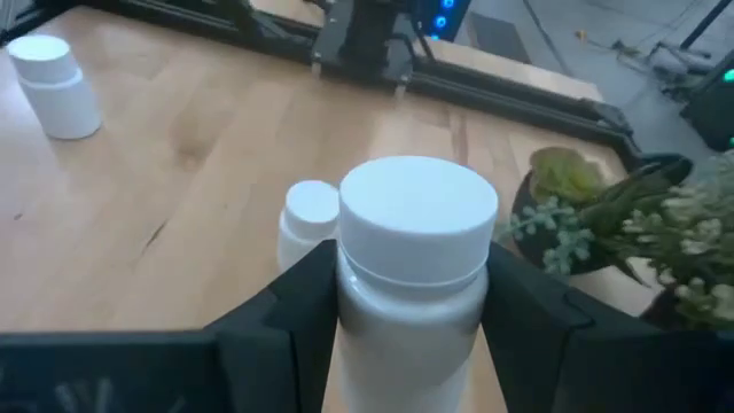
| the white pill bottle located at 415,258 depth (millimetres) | 77 |
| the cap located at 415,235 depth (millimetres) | 75 |
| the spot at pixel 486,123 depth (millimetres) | 475 |
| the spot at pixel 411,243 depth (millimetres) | 75 |
